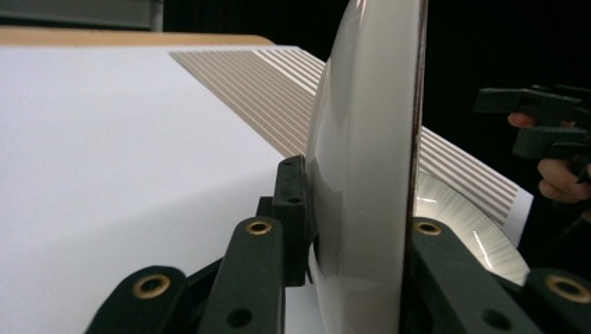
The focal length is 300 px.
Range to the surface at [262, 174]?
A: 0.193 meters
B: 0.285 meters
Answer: B: 0.285 meters
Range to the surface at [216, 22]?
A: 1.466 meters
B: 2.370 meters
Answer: A: 1.466 meters
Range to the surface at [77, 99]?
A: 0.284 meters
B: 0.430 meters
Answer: A: 0.284 meters
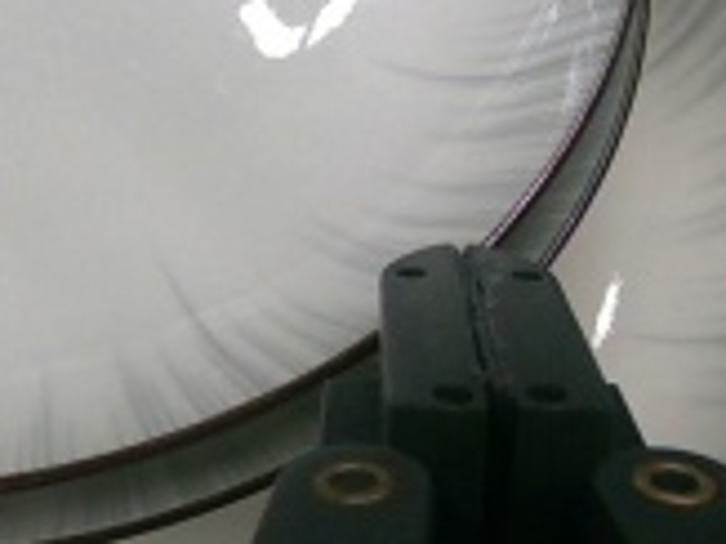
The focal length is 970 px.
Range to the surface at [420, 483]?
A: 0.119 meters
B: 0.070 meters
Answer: B: 0.070 meters
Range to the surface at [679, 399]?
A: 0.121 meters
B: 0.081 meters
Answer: A: 0.121 meters
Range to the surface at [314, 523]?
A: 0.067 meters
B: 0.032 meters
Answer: A: 0.067 meters
